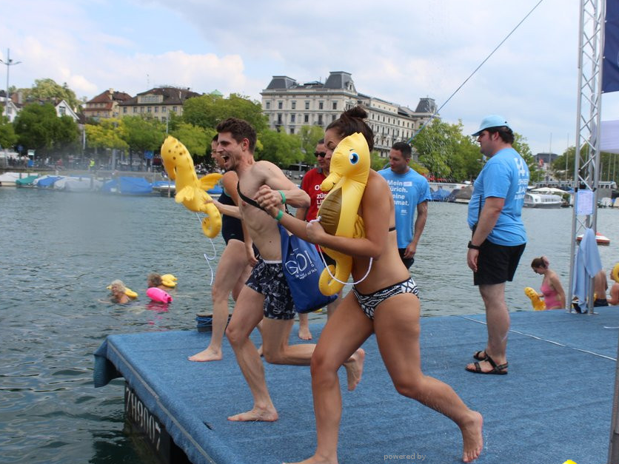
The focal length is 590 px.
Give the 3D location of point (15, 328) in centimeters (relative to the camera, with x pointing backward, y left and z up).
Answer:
(-966, 471, -156)

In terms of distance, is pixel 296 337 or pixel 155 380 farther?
pixel 296 337

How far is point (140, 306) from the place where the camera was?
11.9 metres

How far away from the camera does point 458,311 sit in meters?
13.0

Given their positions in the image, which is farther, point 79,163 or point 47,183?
point 79,163

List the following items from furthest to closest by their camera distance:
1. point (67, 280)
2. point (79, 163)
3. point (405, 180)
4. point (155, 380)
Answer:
point (79, 163), point (67, 280), point (405, 180), point (155, 380)

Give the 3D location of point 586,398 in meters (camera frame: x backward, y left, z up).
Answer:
(-4.75, -2.26, -1.36)

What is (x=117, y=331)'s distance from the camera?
9.82 metres

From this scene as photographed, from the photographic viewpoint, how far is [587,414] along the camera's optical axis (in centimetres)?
439

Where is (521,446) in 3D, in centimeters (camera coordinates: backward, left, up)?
(-378, -137, -139)

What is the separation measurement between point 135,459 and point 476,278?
3.45m

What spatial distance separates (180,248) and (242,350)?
1908 cm

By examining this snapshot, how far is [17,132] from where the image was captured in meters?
79.0

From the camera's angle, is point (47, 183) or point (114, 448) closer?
point (114, 448)

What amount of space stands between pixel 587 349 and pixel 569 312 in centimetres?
227

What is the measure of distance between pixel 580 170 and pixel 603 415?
17.3 feet

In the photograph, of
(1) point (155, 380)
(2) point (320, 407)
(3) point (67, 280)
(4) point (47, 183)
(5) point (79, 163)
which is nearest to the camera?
(2) point (320, 407)

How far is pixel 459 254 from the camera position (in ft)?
83.1

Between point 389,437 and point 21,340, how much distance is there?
6.99 m

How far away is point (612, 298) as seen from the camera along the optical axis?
10679 mm

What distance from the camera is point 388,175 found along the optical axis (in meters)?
6.57

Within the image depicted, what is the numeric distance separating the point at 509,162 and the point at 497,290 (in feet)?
3.85

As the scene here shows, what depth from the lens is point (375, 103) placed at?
20.9 meters
